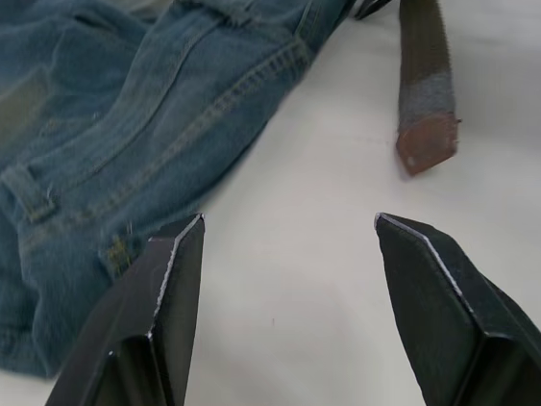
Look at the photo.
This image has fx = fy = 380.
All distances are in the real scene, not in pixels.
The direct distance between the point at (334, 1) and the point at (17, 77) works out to 10.8 in.
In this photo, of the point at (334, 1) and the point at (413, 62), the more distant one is the point at (334, 1).
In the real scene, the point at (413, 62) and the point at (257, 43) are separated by 3.9 in, point to point.
